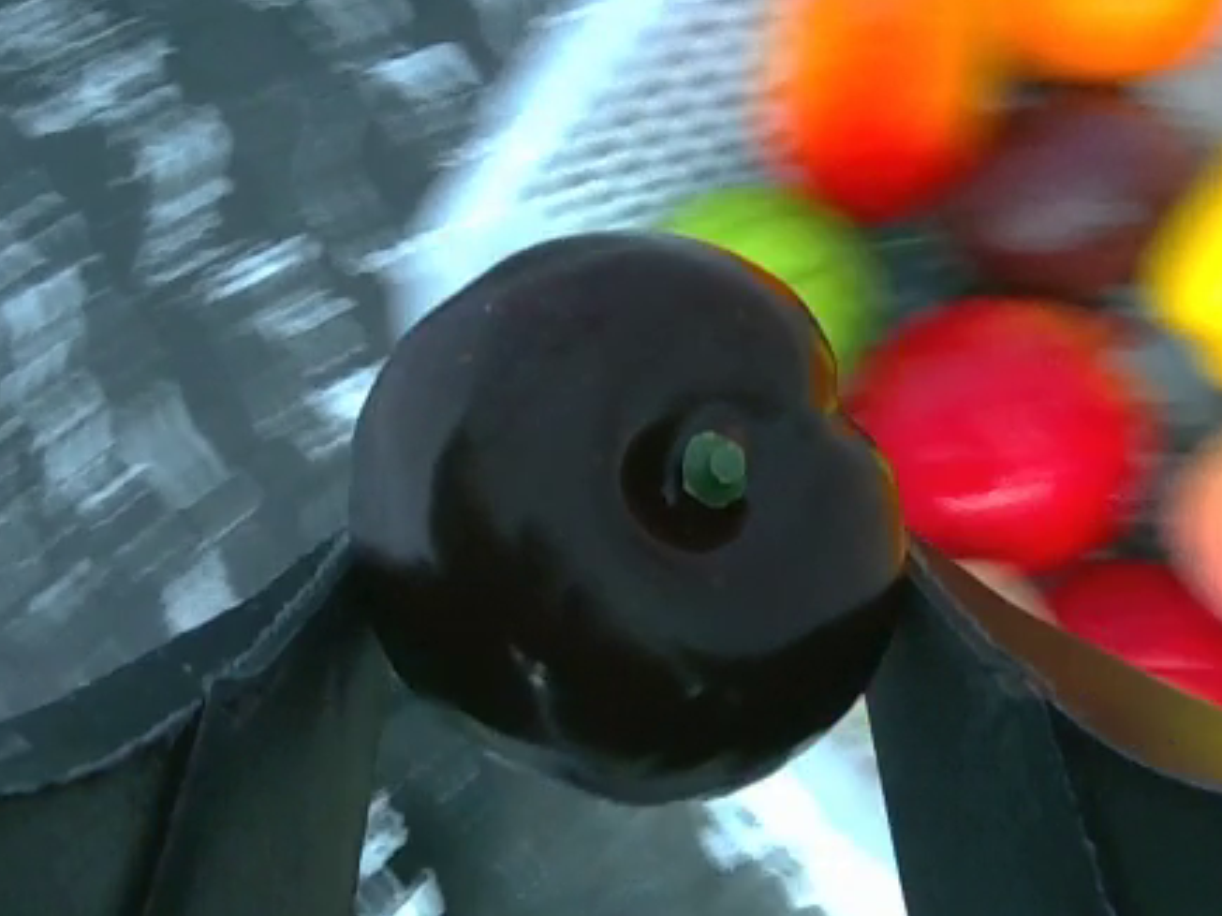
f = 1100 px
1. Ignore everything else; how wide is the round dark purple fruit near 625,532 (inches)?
about 2.1 in
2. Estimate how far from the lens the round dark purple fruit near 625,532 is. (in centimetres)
about 10.6 cm
